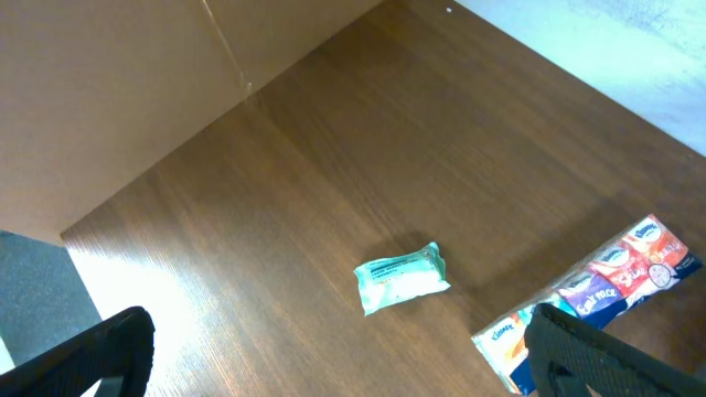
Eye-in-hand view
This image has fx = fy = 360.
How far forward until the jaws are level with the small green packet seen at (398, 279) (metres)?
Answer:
0.290m
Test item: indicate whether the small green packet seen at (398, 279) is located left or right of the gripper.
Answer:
Right
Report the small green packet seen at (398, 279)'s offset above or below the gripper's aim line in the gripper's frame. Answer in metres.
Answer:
0.216m down
